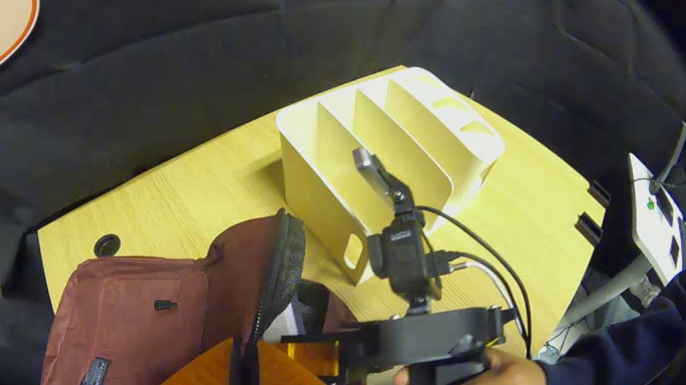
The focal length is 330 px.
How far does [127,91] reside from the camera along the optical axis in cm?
38.9

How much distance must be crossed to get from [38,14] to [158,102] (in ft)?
0.904

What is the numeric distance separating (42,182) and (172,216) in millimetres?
262

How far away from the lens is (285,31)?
0.522m

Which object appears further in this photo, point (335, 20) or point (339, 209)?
point (335, 20)

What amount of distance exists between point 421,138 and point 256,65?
1.117 ft

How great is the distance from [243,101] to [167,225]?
0.319 metres

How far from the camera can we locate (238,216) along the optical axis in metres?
0.543

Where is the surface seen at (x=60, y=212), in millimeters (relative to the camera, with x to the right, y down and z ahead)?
(-564, 35, 467)

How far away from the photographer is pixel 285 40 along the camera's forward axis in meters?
0.541

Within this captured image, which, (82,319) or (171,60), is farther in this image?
(171,60)

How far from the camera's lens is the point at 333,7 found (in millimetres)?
533

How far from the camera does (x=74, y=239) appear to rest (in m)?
0.456

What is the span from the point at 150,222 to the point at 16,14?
470mm

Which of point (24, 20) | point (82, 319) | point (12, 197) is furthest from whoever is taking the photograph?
point (12, 197)

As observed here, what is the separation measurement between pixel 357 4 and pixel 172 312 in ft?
2.320

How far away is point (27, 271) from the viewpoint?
1.226ft

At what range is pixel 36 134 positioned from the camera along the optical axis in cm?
31.1

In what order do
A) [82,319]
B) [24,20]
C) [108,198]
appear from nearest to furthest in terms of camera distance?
[24,20]
[82,319]
[108,198]

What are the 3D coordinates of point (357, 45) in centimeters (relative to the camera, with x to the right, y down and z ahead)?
(5.9, -38.2, 68.2)

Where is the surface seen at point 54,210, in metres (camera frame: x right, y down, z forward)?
(-0.557, 0.029, 0.444)

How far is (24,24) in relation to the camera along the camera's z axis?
0.185 m

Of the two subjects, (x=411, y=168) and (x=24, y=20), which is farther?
(x=411, y=168)
